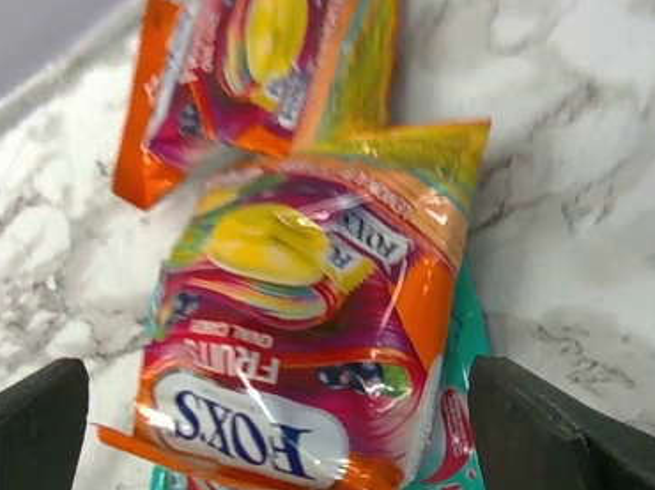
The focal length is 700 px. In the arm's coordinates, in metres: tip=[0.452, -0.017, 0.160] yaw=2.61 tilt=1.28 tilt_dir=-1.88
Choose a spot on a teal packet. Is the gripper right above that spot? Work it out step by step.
Teal packet: at (445, 483)
Spot straight below the gripper: (511, 431)
Gap right in the image ≈ -0.020 m
Gap up in the image ≈ -0.019 m
Image right, in the arm's axes = (cos(yaw), sin(yaw)) = (cos(2.61), sin(2.61)) = (-0.862, 0.507)
Image up, in the arm's axes = (-sin(yaw), cos(yaw)) = (-0.507, -0.862)
Move = gap right × image right + gap up × image up = -0.020 × (-0.862, 0.507) + (-0.019) × (-0.507, -0.862) = (0.027, 0.006) m
Target = tip + move = (0.452, -0.017) + (0.027, 0.006) = (0.479, -0.011) m
Length of the move = √(0.027² + 0.006²) = 0.028 m
Lined up (within 0.02 m)? 0.028 ≥ 0.02, so no
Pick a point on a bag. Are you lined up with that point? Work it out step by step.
Bag: at (277, 59)
Spot straight below the gripper: (511, 431)
Gap right in the image ≈ -0.078 m
Gap up in the image ≈ 0.172 m
Image right, in the arm's axes = (cos(yaw), sin(yaw)) = (cos(2.61), sin(2.61)) = (-0.862, 0.507)
Image up, in the arm's axes = (-sin(yaw), cos(yaw)) = (-0.507, -0.862)
Move = gap right × image right + gap up × image up = -0.078 × (-0.862, 0.507) + 0.172 × (-0.507, -0.862) = (-0.020, -0.188) m
Target = tip + move = (0.452, -0.017) + (-0.020, -0.188) = (0.432, -0.205) m
Length of the move = √((-0.020)² + (-0.188)²) = 0.189 m
Lined up (within 0.02 m)? 0.189 ≥ 0.02, so no
